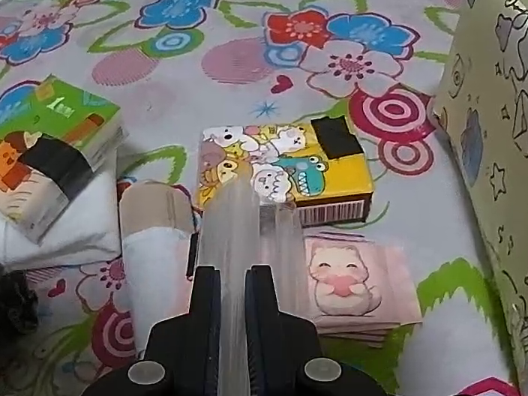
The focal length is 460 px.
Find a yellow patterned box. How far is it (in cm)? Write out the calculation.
Pixel: (313, 166)
Endpoints: (198, 182), (367, 166)
Apparent size = √((367 − 198)² + (182 − 166)²) = 170 px
True size ≈ 7.3 cm
Depth = focal length × true size ÷ apparent size = 460 × 7.3 ÷ 170 = 19.8 cm
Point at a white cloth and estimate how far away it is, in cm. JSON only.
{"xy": [84, 234], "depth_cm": 19.8}
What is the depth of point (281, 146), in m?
0.212
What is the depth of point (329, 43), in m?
0.322
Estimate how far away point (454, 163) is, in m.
0.220
